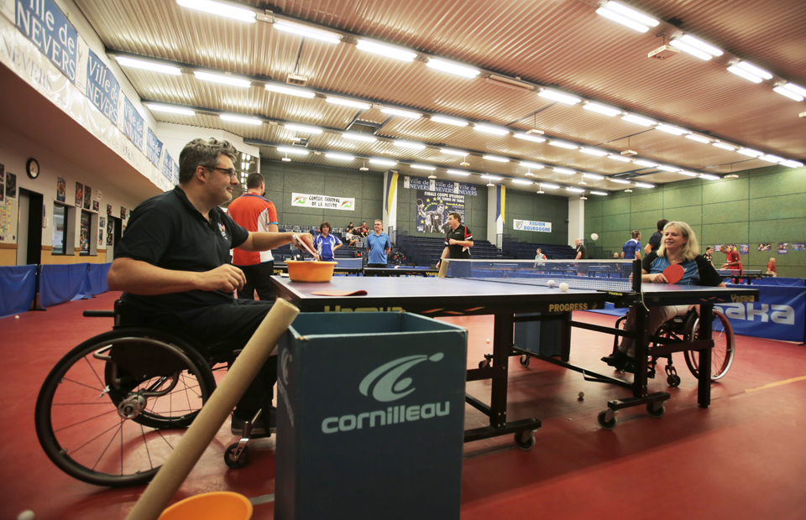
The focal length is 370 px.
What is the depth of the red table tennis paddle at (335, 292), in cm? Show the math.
Opposite edges: (311, 293), (367, 292)
Real size: about 20.8 cm
Size in pixels = sqrt((367 - 311)^2 + (293 - 292)^2) = 56 px
Distance = focal length * real size / size in pixels = 370 * 20.8 / 56 = 137.4 cm
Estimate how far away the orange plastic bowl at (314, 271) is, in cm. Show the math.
Opposite edges: (286, 261), (337, 263)
Real size: about 28.1 cm
Size in pixels = sqrt((337 - 286)^2 + (263 - 261)^2) = 51 px
Distance = focal length * real size / size in pixels = 370 * 28.1 / 51 = 203.9 cm
